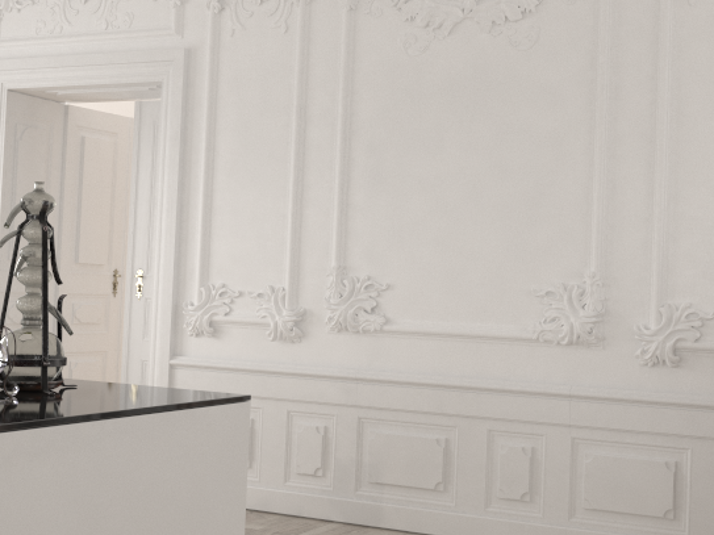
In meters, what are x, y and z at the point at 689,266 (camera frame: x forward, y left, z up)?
(5.41, -1.56, 0.01)

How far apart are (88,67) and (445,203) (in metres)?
2.51

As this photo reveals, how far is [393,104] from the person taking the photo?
242 inches

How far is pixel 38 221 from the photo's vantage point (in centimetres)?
367

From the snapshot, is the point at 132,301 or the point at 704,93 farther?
the point at 132,301

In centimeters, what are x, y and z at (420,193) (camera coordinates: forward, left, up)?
(606, -33, 39)

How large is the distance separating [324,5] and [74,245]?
2.73 metres

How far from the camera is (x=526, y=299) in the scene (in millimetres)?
5776

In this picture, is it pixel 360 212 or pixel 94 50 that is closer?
pixel 360 212

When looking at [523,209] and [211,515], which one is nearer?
[211,515]

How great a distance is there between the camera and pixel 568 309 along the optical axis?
18.5 ft

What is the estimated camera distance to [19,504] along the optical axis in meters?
2.86

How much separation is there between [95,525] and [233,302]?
11.4ft

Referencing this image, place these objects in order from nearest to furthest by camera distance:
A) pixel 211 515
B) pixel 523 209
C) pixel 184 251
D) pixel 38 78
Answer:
1. pixel 211 515
2. pixel 523 209
3. pixel 184 251
4. pixel 38 78

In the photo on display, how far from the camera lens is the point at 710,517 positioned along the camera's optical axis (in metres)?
5.32

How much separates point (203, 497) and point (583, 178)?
9.39 ft

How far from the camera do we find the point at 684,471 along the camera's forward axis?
17.7 ft

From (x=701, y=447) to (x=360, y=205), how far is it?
2.14 meters

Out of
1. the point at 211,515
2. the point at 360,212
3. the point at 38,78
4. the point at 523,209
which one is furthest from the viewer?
the point at 38,78

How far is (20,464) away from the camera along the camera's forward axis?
9.39ft

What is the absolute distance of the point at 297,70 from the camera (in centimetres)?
639

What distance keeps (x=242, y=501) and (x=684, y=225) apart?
2709mm

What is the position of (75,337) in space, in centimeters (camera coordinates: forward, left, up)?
(804, 193, -48)
